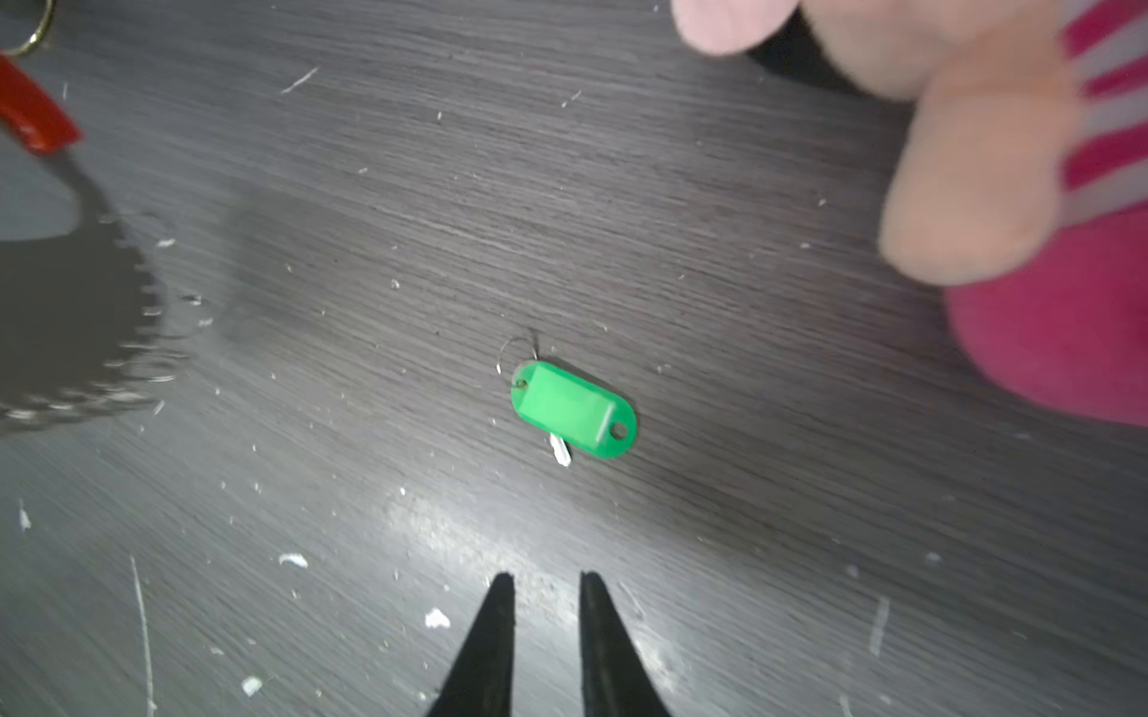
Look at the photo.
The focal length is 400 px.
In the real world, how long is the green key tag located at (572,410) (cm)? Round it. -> About 5 cm, I think.
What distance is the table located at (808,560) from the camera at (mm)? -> 129 mm or so.
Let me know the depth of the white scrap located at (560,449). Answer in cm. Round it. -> Roughly 15 cm from the viewpoint.
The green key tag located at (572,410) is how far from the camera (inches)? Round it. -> 6 in.
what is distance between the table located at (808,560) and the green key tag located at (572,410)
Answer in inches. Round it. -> The distance is about 4 in.
